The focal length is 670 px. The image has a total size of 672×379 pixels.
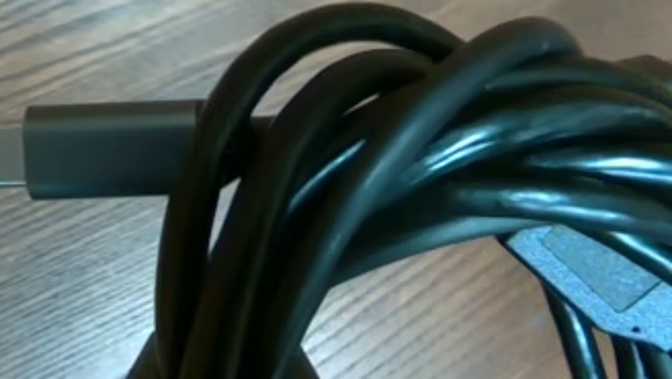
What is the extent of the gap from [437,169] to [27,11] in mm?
190

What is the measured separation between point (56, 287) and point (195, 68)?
3.92 inches

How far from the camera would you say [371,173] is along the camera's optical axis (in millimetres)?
73

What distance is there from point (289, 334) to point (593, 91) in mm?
48

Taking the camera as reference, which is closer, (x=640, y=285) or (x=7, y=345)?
(x=640, y=285)

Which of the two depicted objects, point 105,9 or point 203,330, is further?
point 105,9

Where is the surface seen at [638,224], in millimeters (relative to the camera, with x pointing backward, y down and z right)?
(-88, 4, 37)

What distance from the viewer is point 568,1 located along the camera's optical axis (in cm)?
31.4

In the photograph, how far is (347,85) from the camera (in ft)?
0.258

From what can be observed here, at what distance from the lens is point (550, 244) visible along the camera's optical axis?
0.316 ft

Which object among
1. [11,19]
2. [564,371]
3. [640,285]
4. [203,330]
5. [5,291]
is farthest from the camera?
[564,371]

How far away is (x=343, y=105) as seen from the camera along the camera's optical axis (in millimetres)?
78

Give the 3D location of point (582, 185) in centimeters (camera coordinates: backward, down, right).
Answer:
(-8.6, -0.1, 2.9)

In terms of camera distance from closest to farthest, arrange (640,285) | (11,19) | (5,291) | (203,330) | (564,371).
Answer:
(203,330) → (640,285) → (11,19) → (5,291) → (564,371)

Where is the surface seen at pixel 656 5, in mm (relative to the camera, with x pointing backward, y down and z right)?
(-337, -90, 152)

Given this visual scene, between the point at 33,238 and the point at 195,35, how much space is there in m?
0.097

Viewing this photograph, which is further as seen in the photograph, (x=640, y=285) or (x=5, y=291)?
(x=5, y=291)

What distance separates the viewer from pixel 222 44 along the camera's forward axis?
0.819 feet

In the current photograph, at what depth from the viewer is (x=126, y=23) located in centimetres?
23.2

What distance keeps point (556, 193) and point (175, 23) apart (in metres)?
0.188

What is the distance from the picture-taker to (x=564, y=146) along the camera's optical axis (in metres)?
0.087

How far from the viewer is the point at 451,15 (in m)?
0.290
